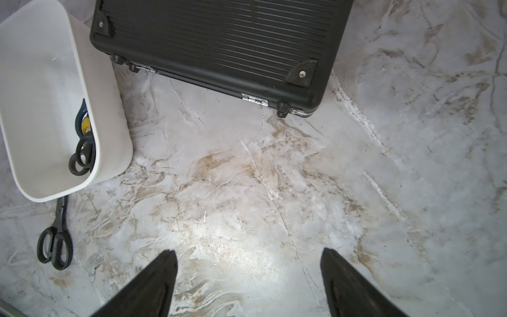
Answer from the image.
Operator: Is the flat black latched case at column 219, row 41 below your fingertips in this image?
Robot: no
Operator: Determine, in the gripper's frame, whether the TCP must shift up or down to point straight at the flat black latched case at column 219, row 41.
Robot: up
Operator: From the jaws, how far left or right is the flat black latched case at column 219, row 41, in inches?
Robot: left 1.4 in
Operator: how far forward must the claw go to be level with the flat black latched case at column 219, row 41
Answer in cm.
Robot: 15.8 cm
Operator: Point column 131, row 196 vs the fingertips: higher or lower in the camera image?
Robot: higher
